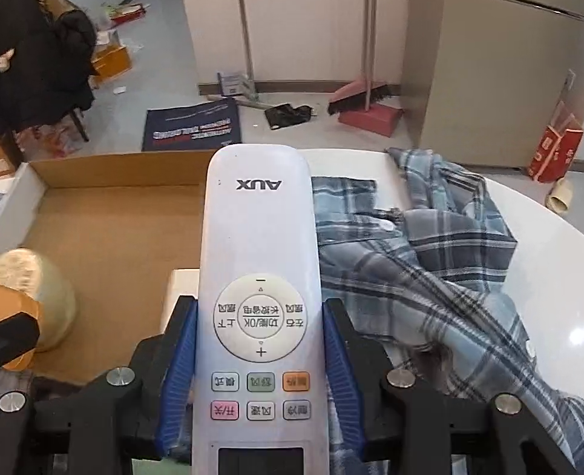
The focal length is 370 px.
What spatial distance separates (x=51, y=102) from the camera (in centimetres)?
115.0

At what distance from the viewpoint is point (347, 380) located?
3.45 inches

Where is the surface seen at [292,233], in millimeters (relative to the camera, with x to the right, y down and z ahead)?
(0, -1, 129)

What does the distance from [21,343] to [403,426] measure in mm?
158

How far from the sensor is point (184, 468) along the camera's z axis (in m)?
0.17

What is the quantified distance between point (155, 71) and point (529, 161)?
1969 millimetres

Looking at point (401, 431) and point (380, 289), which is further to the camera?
point (380, 289)

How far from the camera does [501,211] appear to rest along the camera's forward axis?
30.3 cm

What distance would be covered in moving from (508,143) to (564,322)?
1.24 meters

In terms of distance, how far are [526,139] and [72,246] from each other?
58.14 inches

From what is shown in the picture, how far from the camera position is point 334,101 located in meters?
1.40

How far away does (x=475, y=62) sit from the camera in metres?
0.98

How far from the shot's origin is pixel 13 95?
3.391 ft

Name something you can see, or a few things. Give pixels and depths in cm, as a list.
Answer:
- white remote (257,292): 11.7 cm

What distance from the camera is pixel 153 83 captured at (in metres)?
1.79

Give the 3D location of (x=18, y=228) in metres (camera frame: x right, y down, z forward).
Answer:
(-0.247, -0.004, 0.272)

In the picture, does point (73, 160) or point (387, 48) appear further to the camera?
point (387, 48)

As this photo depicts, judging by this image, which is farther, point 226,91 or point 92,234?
point 226,91
